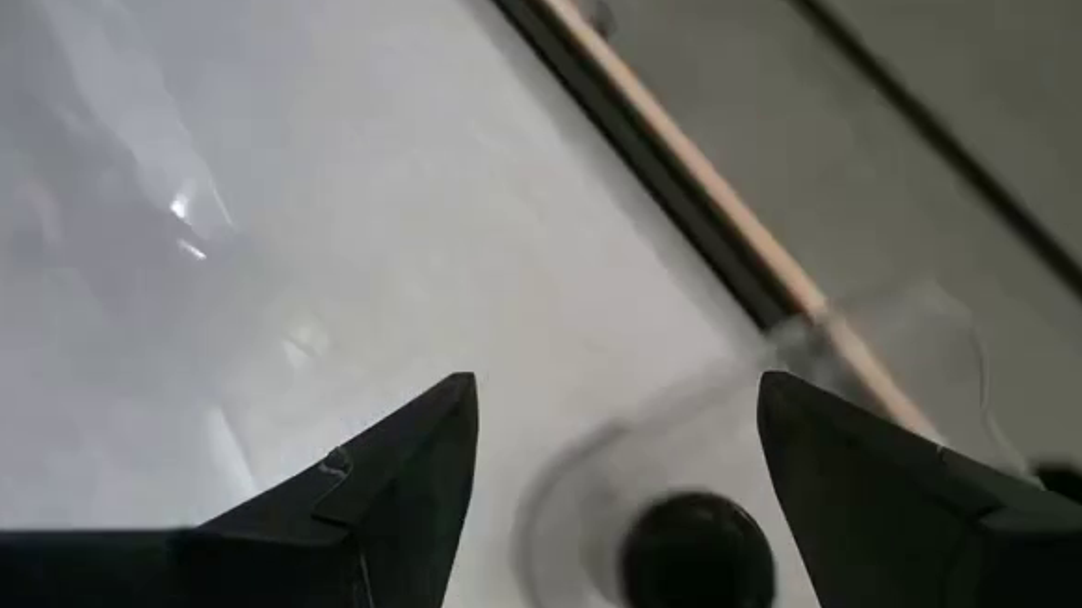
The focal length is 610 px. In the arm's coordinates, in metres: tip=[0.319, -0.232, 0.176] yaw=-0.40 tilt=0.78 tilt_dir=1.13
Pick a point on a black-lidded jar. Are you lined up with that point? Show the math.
Black-lidded jar: pixel (699, 564)
Spot straight below the gripper: (579, 508)
Gap right in the image: about 0.032 m
Gap up in the image: about -0.026 m
Image right, in the arm's axes = (cos(yaw), sin(yaw)) = (cos(-0.40), sin(-0.40)) = (0.921, -0.389)
Image up, in the arm's axes = (-sin(yaw), cos(yaw)) = (0.389, 0.921)
Move = gap right * image right + gap up * image up = 0.032 * (0.921, -0.389) + (-0.026) * (0.389, 0.921) = (0.019, -0.036) m
New position = tip + move = (0.319, -0.232) + (0.019, -0.036) = (0.338, -0.268) m
Length of the move = sqrt(0.019^2 + (-0.036)^2) = 0.041 m
Lined up (within 0.02 m)? 0.041 >= 0.02, so no
